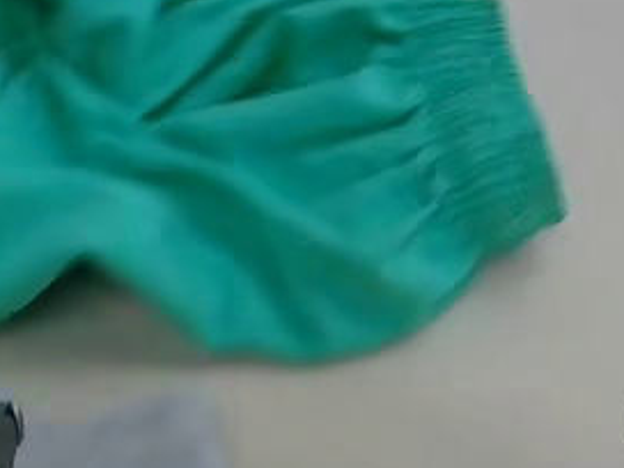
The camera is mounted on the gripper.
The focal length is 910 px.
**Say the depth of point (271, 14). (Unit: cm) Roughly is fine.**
approx. 29 centimetres

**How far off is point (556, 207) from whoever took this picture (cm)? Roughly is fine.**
approx. 24 centimetres

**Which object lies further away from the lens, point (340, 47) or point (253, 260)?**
point (340, 47)

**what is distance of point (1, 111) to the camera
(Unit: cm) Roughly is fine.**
approx. 27 centimetres

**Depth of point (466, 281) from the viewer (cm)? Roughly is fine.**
approx. 24 centimetres

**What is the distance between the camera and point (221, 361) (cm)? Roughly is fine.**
approx. 23 centimetres

